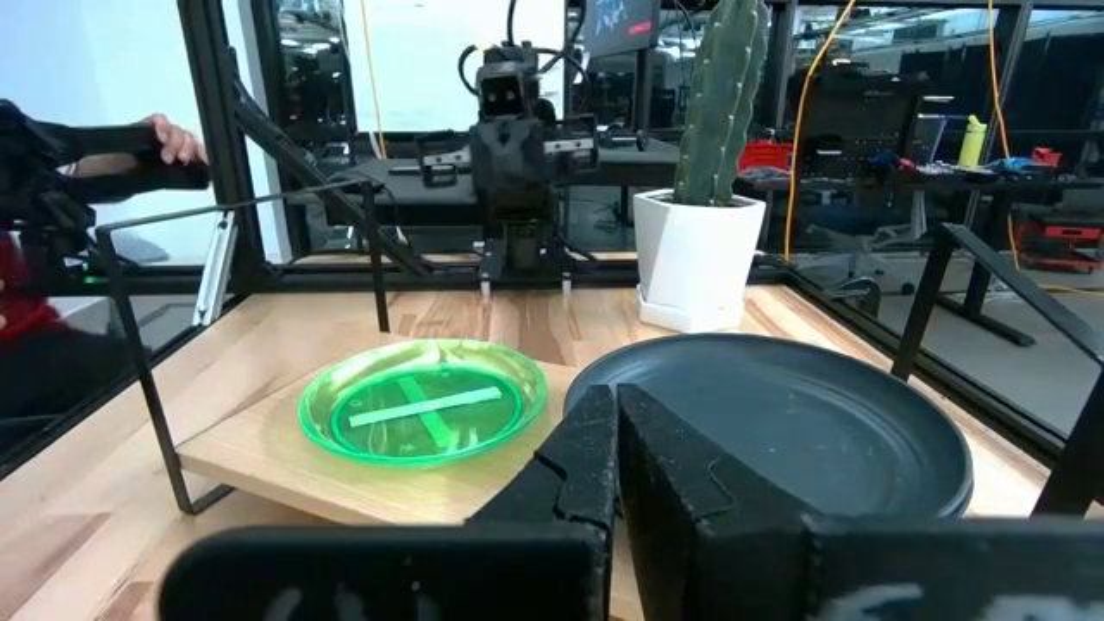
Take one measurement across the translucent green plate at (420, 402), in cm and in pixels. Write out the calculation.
Actual span ≈ 16.2 cm
Edge pixels: (299, 402), (544, 402)
Span in the image = 544 - 299 = 245 px
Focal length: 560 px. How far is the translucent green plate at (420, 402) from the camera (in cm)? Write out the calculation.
Distance from the camera = focal length × actual span / span in the image = 560 × 16.2 / 245 = 37.0 cm
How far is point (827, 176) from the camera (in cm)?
235.9
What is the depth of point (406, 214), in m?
1.078
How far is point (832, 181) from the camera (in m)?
2.366
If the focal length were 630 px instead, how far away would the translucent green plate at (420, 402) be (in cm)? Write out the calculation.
Distance from the camera = focal length × actual span / span in the image = 630 × 16.2 / 245 = 41.7 cm
